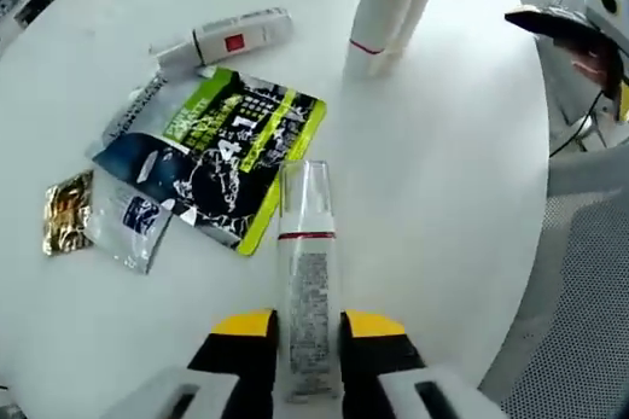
The small white tube near <308, 281> has a width of 2.5 centimetres.
The vector from the small white tube near <308, 281> to the red label near <233, 41> has a length of 18.6 centimetres.
